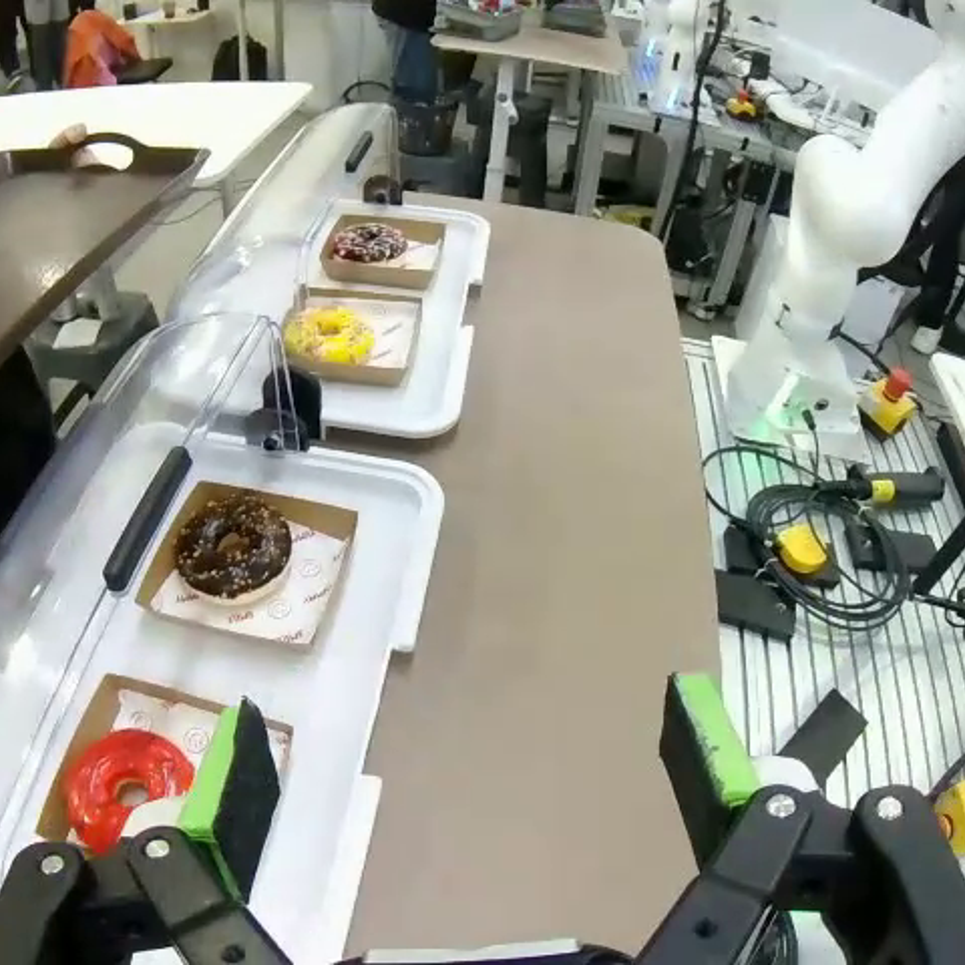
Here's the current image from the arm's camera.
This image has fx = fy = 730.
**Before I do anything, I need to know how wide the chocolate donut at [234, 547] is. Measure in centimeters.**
8.9

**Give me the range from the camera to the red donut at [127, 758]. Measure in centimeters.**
43.2

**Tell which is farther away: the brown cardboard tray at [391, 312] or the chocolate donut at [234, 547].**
brown cardboard tray

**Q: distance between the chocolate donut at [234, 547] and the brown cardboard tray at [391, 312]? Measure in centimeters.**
36.5

